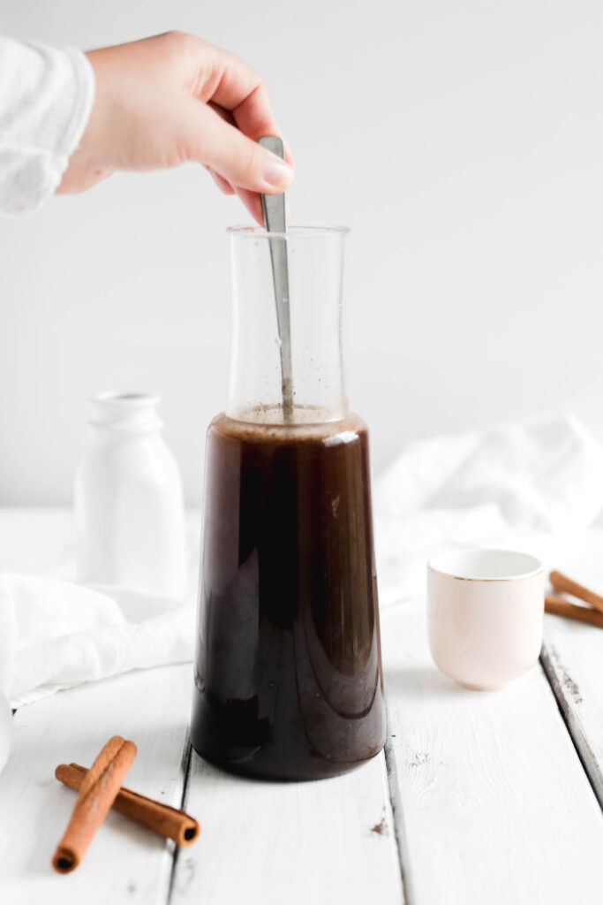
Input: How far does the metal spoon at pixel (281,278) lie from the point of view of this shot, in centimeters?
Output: I'd estimate 69.3 centimeters.
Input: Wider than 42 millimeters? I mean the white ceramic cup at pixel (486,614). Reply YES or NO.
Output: YES.
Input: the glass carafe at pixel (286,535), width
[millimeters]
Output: I'd put it at 81 millimeters.
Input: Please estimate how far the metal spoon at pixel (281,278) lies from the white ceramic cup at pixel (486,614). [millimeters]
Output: Around 226 millimeters.
